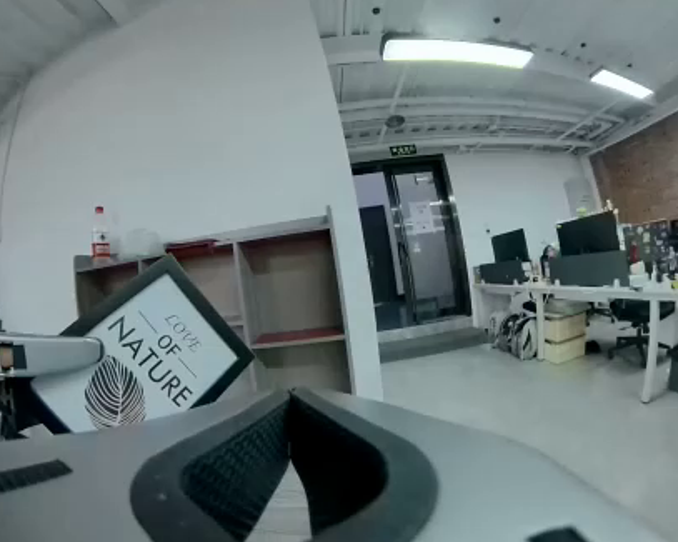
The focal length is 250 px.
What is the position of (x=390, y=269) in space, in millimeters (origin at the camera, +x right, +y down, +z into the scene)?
(754, -24, 3704)

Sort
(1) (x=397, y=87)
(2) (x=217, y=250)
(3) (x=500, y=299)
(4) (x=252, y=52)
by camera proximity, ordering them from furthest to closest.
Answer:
(3) (x=500, y=299)
(1) (x=397, y=87)
(4) (x=252, y=52)
(2) (x=217, y=250)

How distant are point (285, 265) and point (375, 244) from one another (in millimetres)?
3059

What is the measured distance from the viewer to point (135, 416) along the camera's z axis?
0.548 ft

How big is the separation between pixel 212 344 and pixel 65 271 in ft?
3.59

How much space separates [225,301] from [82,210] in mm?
783

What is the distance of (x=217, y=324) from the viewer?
9.93 inches

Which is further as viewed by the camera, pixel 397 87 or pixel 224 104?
pixel 397 87

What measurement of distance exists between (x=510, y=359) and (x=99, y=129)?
151.46 inches

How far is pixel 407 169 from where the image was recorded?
144.84 inches

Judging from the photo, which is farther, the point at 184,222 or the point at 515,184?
the point at 515,184

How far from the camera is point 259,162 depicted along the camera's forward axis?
2.490 ft

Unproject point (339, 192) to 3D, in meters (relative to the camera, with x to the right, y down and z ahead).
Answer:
(0.004, -0.247, 0.779)

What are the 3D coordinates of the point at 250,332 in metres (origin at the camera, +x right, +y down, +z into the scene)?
(-0.232, 0.167, 0.631)

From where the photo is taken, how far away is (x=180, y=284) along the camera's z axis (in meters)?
0.23

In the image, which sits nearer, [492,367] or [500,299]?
[492,367]

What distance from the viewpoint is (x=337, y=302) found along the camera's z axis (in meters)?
0.76

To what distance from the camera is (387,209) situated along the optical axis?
3693 mm

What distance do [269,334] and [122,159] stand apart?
0.90m

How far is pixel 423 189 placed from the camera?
3.69m

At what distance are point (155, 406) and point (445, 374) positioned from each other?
114.03 inches

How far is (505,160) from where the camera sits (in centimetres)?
351.3

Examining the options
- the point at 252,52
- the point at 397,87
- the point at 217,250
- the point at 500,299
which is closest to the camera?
the point at 217,250
